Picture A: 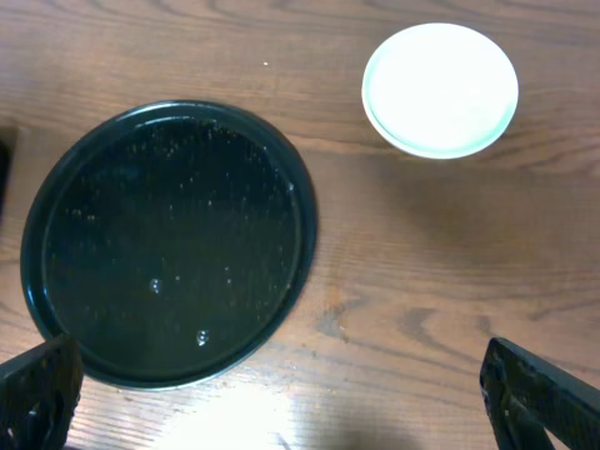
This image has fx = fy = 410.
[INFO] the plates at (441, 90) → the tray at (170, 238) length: 15.4 in
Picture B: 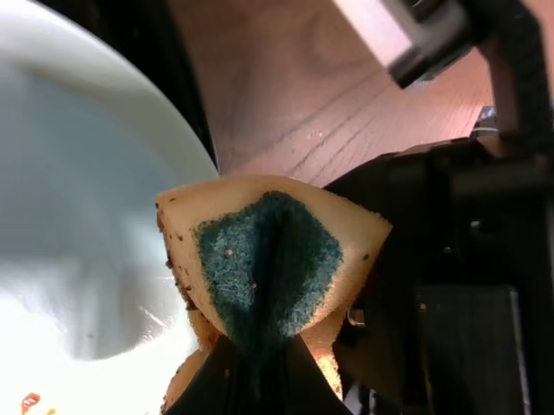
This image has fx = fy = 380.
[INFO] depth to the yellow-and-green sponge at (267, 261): 3.1 in
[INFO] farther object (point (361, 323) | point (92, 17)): point (92, 17)
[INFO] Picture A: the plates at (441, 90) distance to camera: 20.7 in
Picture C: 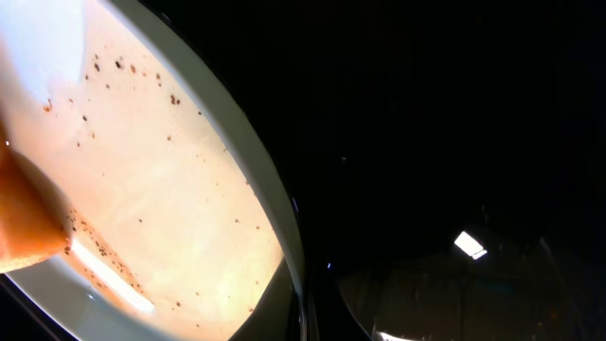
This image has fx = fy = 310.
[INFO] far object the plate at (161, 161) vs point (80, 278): point (80, 278)
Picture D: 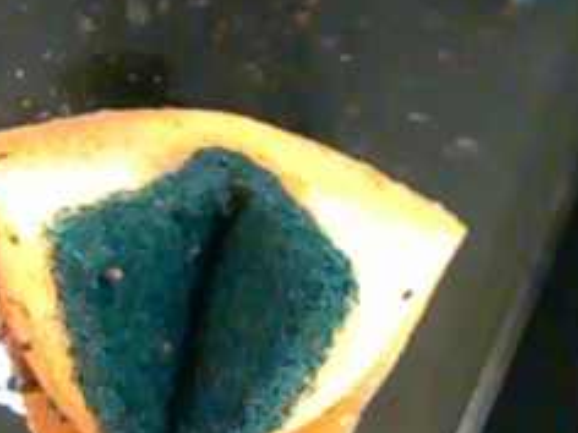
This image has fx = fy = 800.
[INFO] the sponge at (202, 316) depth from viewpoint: 3.1 in
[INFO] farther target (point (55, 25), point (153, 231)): point (55, 25)
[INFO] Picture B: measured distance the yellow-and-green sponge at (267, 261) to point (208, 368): 1.0 in
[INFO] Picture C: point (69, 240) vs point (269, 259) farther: point (69, 240)
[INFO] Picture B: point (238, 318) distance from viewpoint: 3.0 in
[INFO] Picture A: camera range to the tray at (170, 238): 19.4 in
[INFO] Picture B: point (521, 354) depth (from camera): 2.8 in
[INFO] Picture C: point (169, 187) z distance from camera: 4.3 in
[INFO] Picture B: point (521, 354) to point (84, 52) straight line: 5.3 in
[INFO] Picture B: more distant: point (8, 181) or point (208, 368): point (8, 181)
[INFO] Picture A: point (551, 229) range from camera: 18.8 in
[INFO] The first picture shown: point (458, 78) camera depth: 20.8 in
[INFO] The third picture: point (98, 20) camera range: 3.5 in
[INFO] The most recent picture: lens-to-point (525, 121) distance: 8.4 in
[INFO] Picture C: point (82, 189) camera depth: 5.3 in
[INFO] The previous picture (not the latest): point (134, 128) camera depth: 4.0 in
